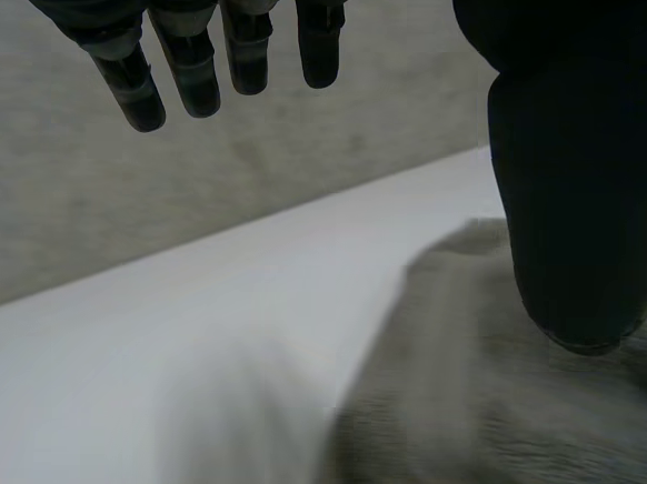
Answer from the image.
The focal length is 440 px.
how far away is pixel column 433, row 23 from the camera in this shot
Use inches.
28.8 inches
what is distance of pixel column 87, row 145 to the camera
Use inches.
22.7 inches
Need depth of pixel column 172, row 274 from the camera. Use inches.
22.2 inches
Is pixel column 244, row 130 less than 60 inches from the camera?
yep
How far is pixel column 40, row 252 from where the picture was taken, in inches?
23.0 inches
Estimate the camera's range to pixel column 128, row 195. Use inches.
24.0 inches
